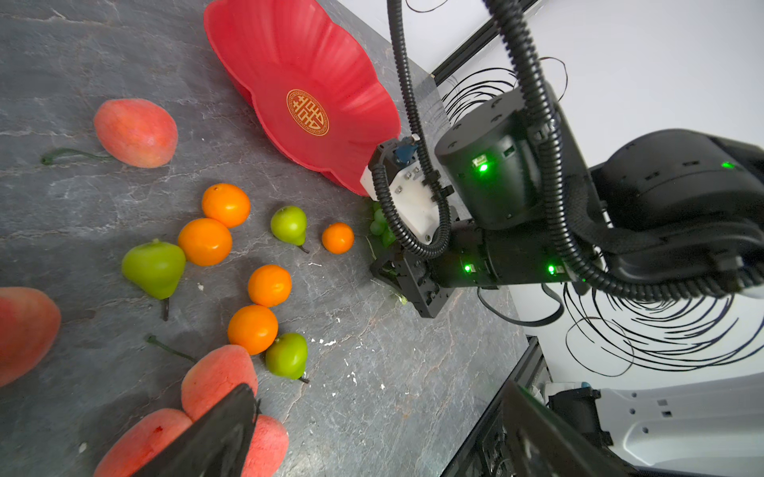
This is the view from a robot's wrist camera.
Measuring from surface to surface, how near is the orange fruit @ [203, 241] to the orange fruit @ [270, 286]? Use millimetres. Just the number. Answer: 23
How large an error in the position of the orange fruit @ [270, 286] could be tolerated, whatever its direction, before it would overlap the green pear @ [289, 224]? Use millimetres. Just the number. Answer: 31
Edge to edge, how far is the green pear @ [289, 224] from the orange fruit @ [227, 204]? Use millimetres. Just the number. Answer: 24
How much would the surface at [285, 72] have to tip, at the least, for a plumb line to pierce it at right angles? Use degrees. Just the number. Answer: 3
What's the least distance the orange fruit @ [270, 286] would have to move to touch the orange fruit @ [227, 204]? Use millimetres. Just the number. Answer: 35
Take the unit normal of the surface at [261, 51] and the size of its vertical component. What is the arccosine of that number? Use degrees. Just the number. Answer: 37
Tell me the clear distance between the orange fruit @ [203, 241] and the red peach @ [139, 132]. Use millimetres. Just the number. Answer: 40
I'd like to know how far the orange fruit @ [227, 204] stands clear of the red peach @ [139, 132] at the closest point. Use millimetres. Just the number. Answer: 28
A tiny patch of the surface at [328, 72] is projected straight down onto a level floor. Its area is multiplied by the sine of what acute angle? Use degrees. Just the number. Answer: 47
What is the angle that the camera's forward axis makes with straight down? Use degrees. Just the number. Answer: 52
